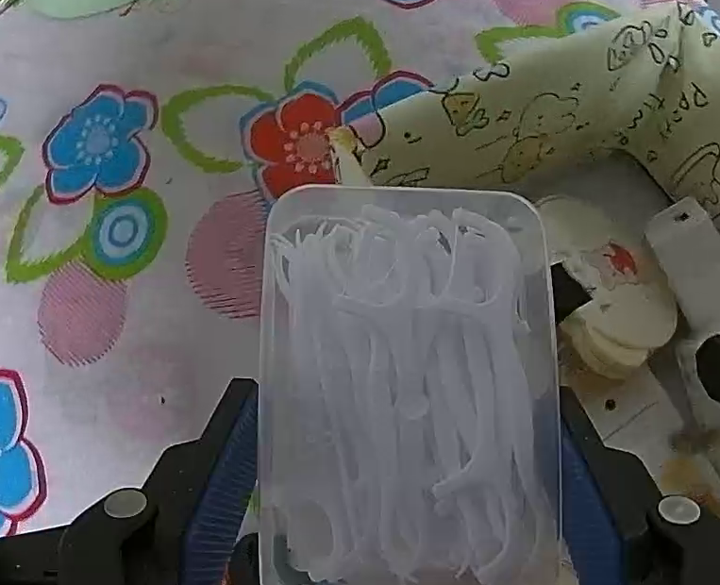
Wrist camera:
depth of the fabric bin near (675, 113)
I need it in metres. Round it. 0.20 metres
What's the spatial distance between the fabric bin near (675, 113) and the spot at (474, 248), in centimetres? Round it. 15 centimetres
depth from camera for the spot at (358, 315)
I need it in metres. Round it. 0.11 metres
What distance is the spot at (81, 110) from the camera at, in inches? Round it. 12 inches
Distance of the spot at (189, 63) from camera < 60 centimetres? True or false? true
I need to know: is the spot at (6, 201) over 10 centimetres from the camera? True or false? true
